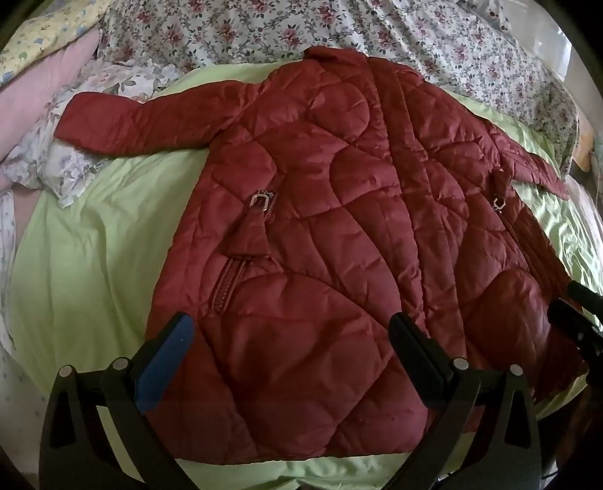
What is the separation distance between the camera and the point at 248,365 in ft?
0.513

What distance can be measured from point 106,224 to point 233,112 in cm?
24.7

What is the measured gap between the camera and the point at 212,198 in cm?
23.7

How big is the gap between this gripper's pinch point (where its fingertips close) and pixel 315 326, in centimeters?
5.7

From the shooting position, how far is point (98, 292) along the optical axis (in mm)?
212

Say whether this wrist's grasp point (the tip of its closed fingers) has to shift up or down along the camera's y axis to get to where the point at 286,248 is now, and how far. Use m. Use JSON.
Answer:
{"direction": "up", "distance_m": 0.032}

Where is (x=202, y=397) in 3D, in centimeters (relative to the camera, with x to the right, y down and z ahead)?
(-6.6, 11.4, 13.8)

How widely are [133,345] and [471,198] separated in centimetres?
44.8

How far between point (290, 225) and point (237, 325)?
0.106 metres

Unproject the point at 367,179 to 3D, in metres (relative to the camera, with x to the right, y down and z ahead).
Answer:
(0.089, -0.077, 0.250)

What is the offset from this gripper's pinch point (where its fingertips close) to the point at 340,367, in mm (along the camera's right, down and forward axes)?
(39, 58, 25)

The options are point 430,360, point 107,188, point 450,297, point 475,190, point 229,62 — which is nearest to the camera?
point 430,360

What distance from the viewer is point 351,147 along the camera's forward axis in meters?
0.270

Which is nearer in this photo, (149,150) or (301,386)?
(301,386)

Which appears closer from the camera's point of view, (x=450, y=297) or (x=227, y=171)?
(x=450, y=297)

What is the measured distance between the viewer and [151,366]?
65mm

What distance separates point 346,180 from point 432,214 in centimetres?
10.9

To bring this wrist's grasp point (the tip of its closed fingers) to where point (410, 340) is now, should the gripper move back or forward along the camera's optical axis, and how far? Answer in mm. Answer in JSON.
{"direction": "back", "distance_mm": 51}

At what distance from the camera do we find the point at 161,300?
17.0 centimetres

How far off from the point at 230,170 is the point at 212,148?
6.8cm

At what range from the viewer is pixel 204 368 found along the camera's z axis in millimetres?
152

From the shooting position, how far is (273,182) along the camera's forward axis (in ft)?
0.836

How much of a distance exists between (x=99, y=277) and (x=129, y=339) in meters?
0.099

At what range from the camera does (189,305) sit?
17.8 cm

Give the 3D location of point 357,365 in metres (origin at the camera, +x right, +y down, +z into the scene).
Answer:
(0.052, 0.092, 0.158)

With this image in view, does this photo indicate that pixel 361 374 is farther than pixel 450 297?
No

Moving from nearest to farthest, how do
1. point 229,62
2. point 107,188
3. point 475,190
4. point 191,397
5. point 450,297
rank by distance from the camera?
point 191,397, point 450,297, point 475,190, point 107,188, point 229,62
